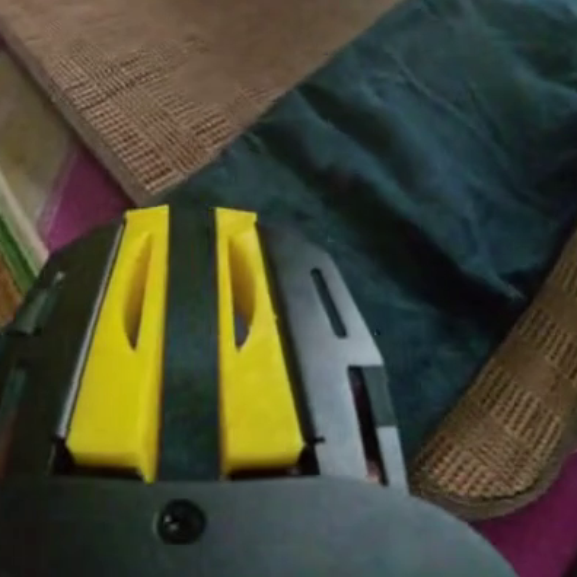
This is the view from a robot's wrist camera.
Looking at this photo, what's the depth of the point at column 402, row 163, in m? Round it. 0.38 m
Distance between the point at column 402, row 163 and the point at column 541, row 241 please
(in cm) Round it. 16 cm
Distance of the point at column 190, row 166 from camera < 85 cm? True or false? true
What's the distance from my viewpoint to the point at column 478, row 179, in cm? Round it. 39 cm
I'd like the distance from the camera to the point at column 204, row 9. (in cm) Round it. 45 cm
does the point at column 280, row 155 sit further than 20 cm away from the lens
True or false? true
